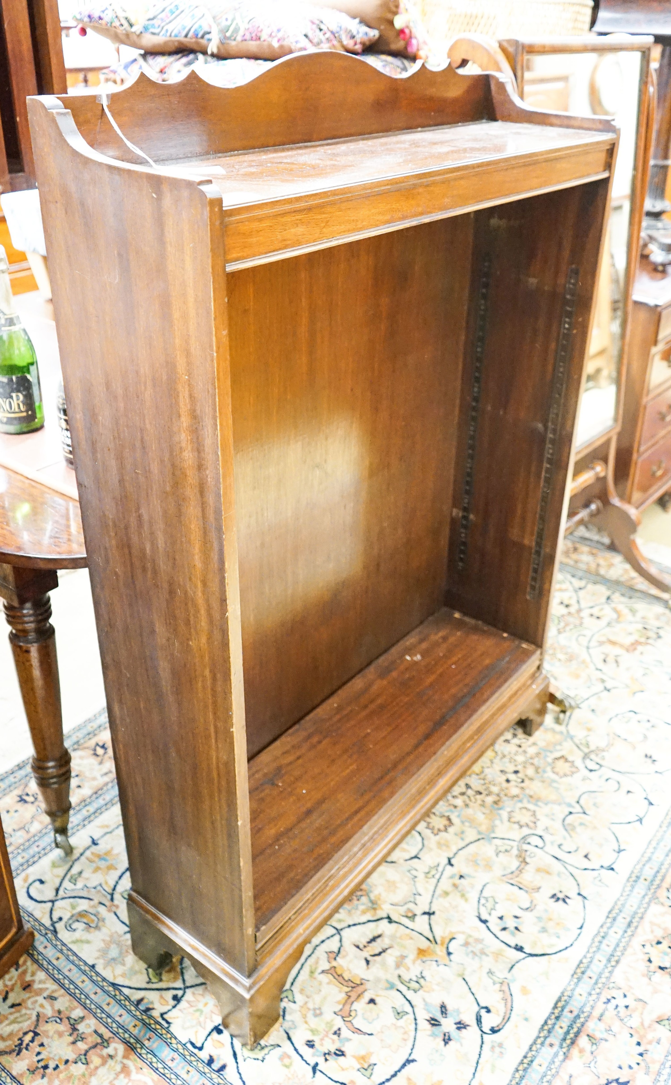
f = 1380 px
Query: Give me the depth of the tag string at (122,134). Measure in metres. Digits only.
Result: 1.580
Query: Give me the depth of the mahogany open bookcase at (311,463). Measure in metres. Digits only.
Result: 2.091
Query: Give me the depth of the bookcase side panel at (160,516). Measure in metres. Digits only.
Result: 1.636
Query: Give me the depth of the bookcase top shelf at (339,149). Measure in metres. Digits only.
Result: 1.780
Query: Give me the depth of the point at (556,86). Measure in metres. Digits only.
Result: 2.426
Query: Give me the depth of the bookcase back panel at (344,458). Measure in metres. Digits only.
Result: 2.166
